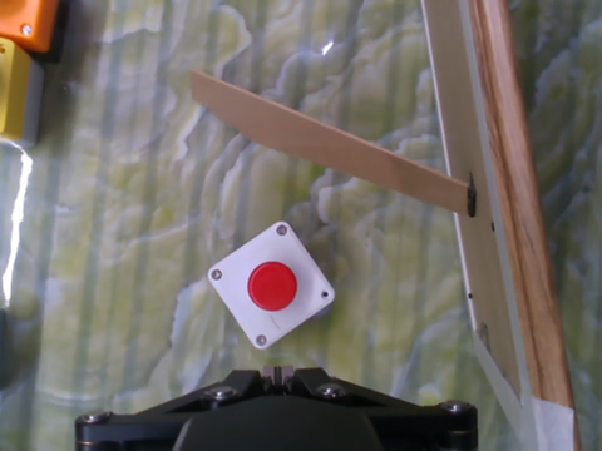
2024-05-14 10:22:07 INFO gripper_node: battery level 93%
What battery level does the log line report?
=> The log line reports a battery level of 93%.
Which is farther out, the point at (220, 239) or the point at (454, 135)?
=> the point at (220, 239)
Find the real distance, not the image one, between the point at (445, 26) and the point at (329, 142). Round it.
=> around 11cm
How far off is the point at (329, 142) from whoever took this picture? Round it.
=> around 39cm
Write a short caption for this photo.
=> A red push button in a white housing sits on a green marbled surface beneath a robot gripper.
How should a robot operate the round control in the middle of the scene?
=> Press straight down on it gently.
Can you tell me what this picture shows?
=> A gripper is above a green marbled surface with a red push button on a white box, a thin tan strip, a long wood-edged piece and some orange and yellow objects at the edge.
